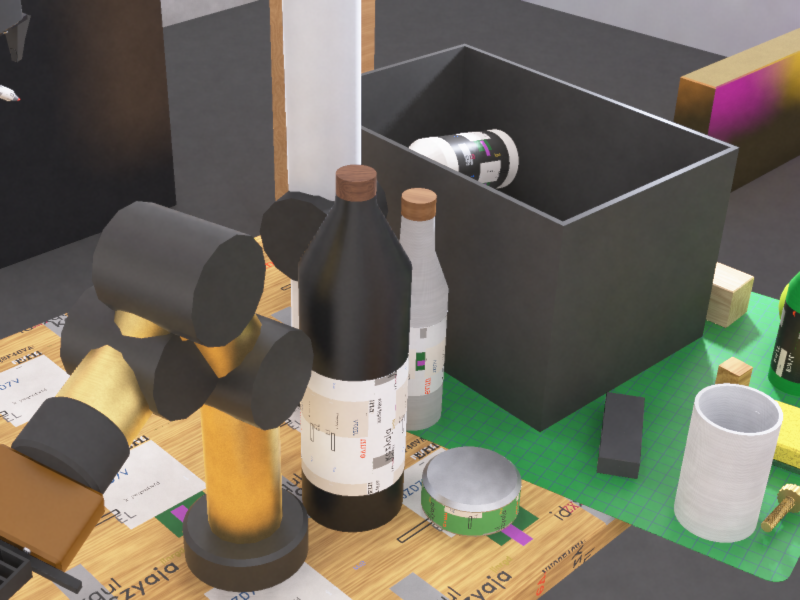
### Measure the width of the can located at (470,491) from the image. I need it in cm. Don't use digits.
eight centimetres

### What distance separates the mug located at (727,462) from the camera? I need it in cm. Don't use digits.
ninety-five centimetres

### What is the Euclidean distance between the mug located at (727,462) and the bolt located at (784,506)? I need it in cm. Don't use digits.
ten centimetres

### width of the block located at (621,435)? I need it in cm. Don't use digits.
four centimetres

### What's your best estimate of how long the mug located at (727,462) is? I need it in cm. Don't use digits.
thirteen centimetres

### will need to grip the mug located at (727,462), how wide is it
I need it in cm. Don't use digits.
seven centimetres

### Could you work out the distance between the can located at (470,491) and the block located at (621,435)? I need it in cm. Don't use digits.
eighteen centimetres

